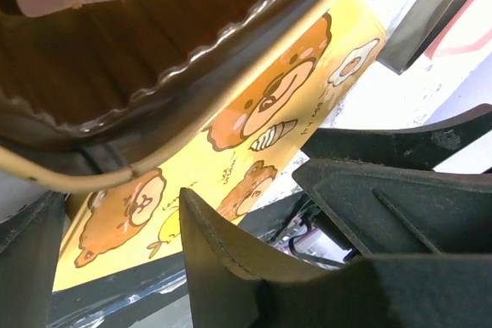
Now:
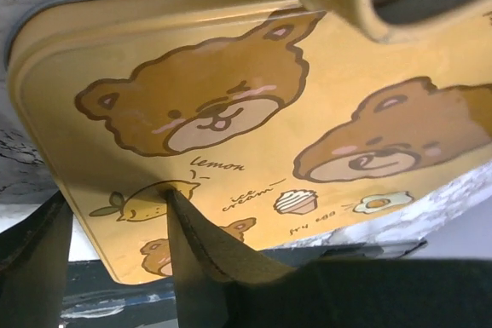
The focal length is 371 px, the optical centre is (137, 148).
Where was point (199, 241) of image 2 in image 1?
on the gripper
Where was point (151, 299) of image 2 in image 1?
[131, 300]
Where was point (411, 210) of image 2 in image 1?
hidden
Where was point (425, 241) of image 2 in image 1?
hidden
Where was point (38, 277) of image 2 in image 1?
on the gripper
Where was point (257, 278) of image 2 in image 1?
on the gripper
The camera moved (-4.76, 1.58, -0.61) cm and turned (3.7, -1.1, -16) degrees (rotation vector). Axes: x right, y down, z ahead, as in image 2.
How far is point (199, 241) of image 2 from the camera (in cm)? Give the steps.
Match in image 1: it moves with the camera, so can't triangulate
Estimated depth ~ 9.0 cm
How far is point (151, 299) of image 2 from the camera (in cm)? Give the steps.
Match in image 1: (131, 300)
Lens distortion: small
With the camera's turn undone = (131, 300) rotated by (-3.7, 1.1, 16) degrees = (92, 321)
Disparity in x = 92 - 151 = -59 px
Pixels from centre = 92 - 137 = -45 px
Depth = (focal length * move right - pixels from centre * move ahead) / disparity = (371 * (-4.76) - (-45) * (-0.61)) / (-59) = (-1765.96 - 27.45) / (-59) = -1793.41 / (-59) = 30.4 cm
